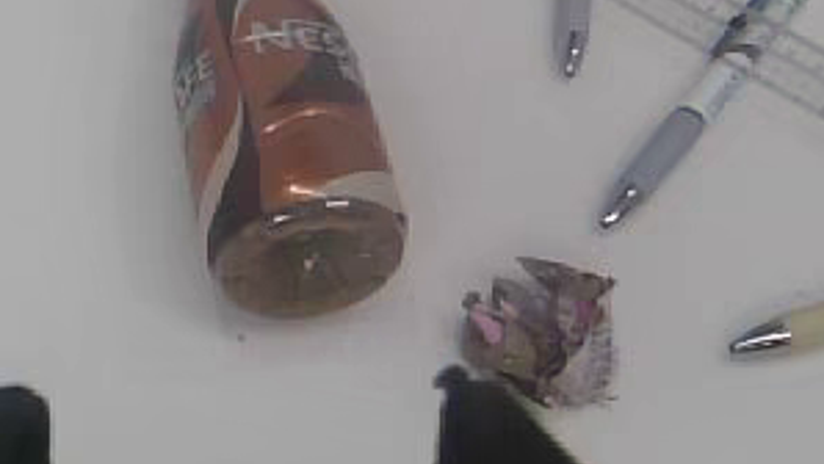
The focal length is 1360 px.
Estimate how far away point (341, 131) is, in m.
0.373
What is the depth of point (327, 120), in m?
0.374
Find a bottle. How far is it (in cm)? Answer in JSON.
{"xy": [286, 156], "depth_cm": 36.6}
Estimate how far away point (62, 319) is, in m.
0.397
